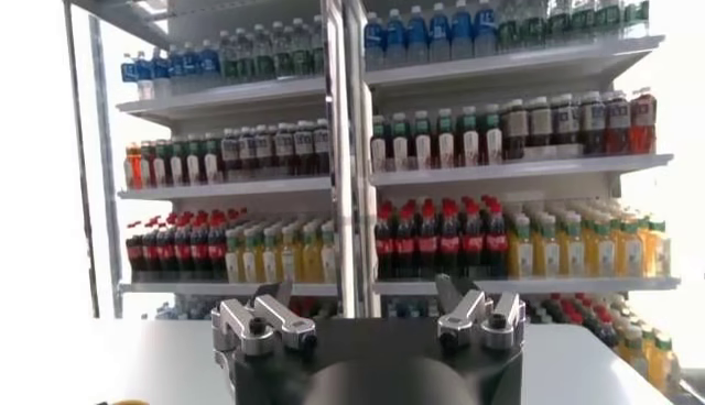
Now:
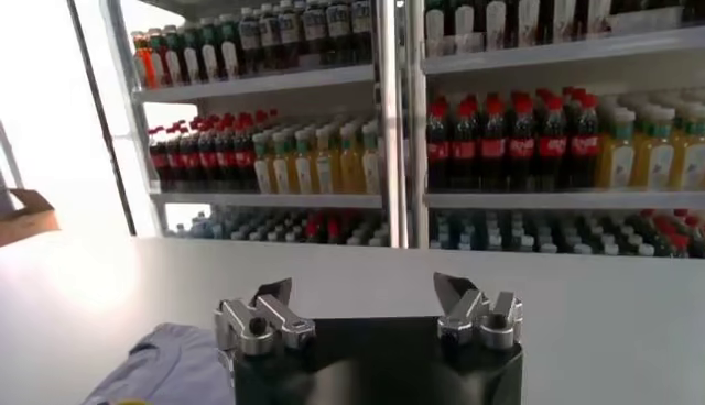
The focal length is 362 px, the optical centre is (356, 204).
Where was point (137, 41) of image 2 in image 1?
[129, 149]
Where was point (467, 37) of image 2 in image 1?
[403, 159]
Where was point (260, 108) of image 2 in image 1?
[232, 207]
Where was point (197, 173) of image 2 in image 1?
[170, 263]
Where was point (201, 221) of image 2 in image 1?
[165, 310]
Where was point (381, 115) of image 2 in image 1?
[337, 215]
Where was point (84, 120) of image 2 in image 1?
[51, 212]
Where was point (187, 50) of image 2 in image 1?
[174, 158]
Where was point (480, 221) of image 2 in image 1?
[424, 307]
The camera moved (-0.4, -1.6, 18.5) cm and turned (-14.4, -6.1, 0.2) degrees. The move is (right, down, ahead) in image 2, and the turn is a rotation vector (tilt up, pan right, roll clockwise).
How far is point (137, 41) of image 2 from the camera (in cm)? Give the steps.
Match in image 1: (129, 149)
Lens distortion: small
Without the rotation = (129, 149) rotated by (14.4, 6.1, -0.2) degrees = (166, 57)
Shift in x = 166 - 137 = 29 px
Pixels from centre = 166 - 356 = -190 px
Depth = (focal length · move right - pixels from centre · move ahead) / shift = (362 · (-0.4) - (-190) · 18.5) / 29 = (-144.8 - (-3515)) / 29 = 3370.2 / 29 = 116.2 cm
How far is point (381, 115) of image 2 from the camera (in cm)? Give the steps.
Match in image 1: (337, 215)
Lens distortion: small
Without the rotation = (337, 215) rotated by (14.4, 6.1, -0.2) degrees = (376, 123)
Shift in y = 123 - 115 = 8 px, too small to triangulate
Depth ≈ 87.3 cm
